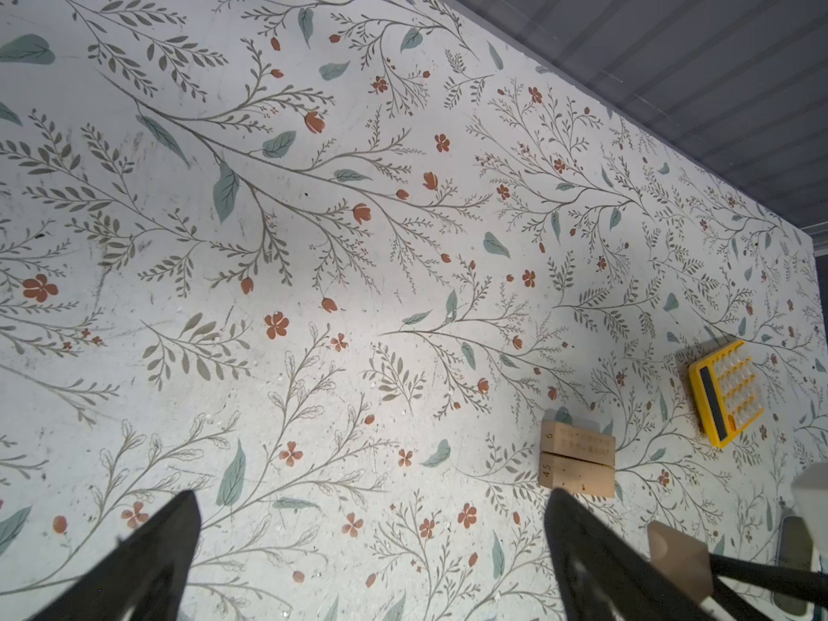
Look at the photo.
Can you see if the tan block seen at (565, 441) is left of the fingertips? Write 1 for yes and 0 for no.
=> 0
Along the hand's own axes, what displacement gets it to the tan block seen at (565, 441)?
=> right by 16.8 cm, down by 13.9 cm, forward by 15.6 cm
